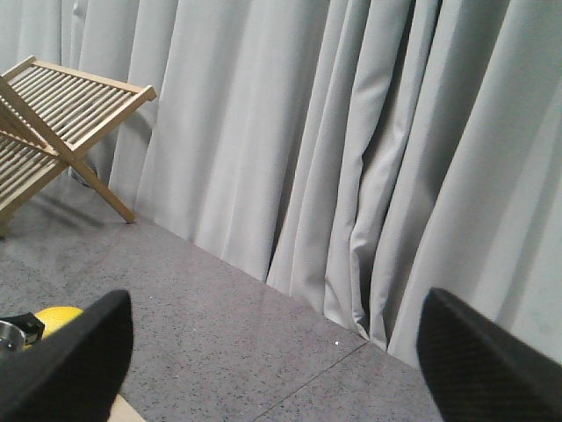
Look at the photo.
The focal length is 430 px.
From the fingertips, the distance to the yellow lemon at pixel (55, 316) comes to 33.5 cm.
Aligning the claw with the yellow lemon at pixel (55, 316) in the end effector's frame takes 19.6 cm left and 15.5 cm down.
